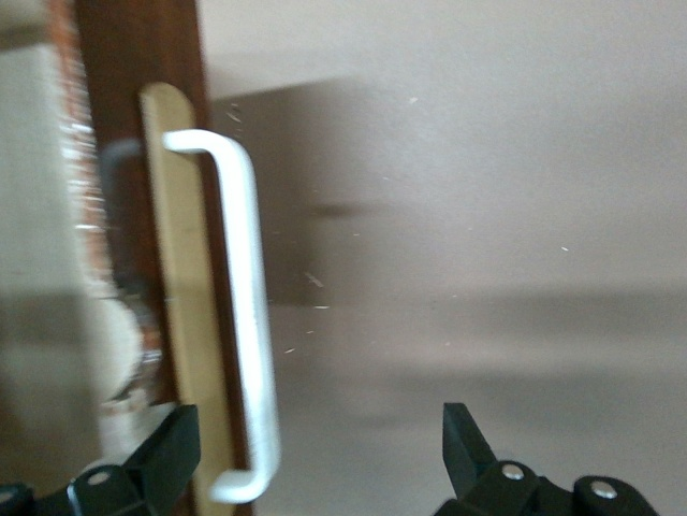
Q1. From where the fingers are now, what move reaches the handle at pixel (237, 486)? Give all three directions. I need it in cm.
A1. left by 3.9, down by 4.1, forward by 1.9

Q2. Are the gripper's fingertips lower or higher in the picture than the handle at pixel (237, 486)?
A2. higher

